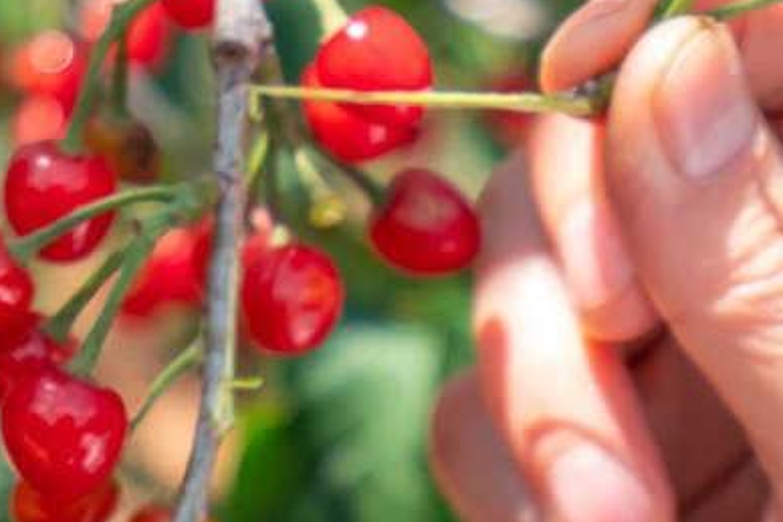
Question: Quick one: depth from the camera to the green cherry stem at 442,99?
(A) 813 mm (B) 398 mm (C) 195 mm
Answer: B

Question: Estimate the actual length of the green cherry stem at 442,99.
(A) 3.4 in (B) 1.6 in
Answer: B

